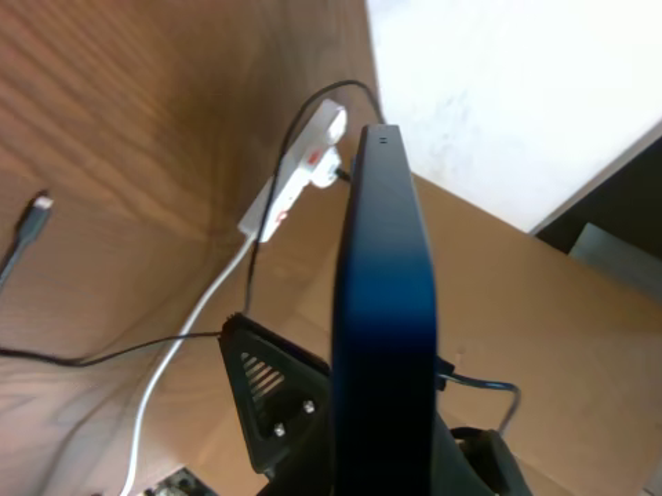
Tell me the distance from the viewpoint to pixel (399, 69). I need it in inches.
25.3
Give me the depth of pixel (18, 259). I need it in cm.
32.0
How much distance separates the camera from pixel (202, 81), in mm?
377
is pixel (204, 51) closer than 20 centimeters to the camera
no
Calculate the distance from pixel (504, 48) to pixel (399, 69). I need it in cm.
19.5
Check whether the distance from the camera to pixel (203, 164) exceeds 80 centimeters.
no
